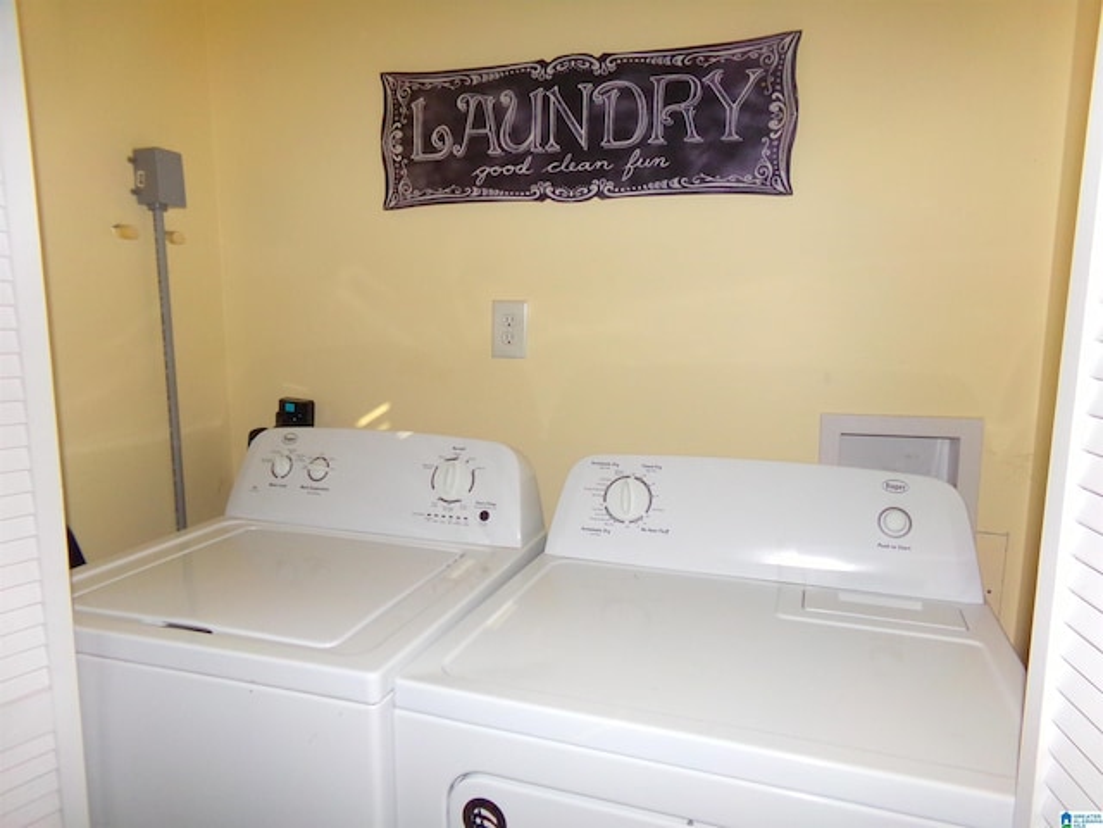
Estimate the actual length of the laundry room sign located at [593, 125].
(1) 1.40 metres
(2) 0.45 metres
(3) 0.79 metres
(4) 0.25 metres
3
What is the longest dimension of the dryer control panel located at [771, 525]?
(1) 1.46 metres
(2) 0.68 metres
2
Measure the recessed dryer vent box located at [909, 449] for me, longest side.
(1) 0.09 metres
(2) 0.17 metres
(3) 0.30 metres
3
Which of these two is further from the camera: the dryer control panel located at [771, 525], the vertical metal pipe located at [168, 356]?
(1) the vertical metal pipe
(2) the dryer control panel
1
